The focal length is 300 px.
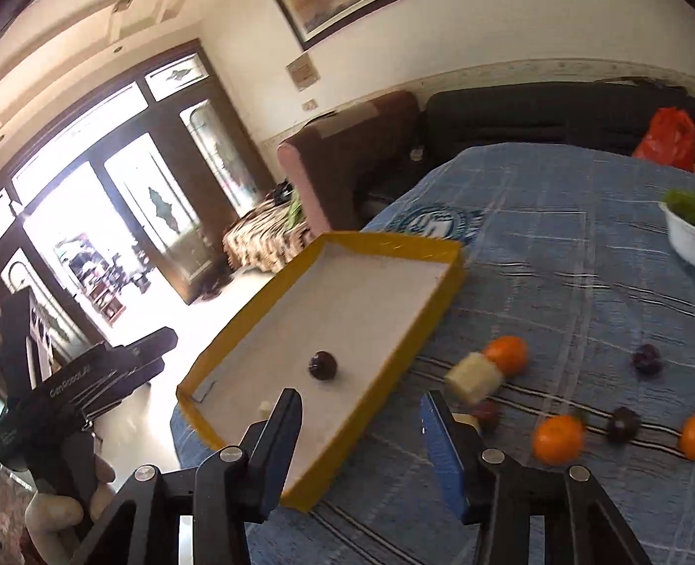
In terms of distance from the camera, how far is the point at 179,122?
2.462m

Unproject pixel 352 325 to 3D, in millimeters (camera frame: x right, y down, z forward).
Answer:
(6, 48, 337)

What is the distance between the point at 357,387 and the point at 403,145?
167.0 centimetres

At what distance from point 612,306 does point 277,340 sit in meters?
0.380

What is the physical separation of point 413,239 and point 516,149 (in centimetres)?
43.4

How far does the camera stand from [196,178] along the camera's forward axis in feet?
8.951

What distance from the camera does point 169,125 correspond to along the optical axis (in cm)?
239.5

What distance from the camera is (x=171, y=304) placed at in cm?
307.3

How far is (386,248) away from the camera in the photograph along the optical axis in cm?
40.8

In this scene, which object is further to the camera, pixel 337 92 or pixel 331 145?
pixel 337 92

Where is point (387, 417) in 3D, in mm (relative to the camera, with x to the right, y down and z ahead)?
(33, 112, 234)

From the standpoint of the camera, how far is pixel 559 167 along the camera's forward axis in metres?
0.453

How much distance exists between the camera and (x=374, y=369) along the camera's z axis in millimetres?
278

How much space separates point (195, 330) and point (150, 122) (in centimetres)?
214.4

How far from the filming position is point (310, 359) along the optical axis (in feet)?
1.045

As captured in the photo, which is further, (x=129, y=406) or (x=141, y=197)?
(x=141, y=197)

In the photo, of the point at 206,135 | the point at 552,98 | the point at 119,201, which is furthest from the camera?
the point at 206,135

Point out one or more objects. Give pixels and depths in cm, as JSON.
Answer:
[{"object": "blue checked tablecloth", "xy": [551, 233], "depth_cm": 32.7}, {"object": "pale chunk", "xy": [472, 378], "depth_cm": 20.0}]
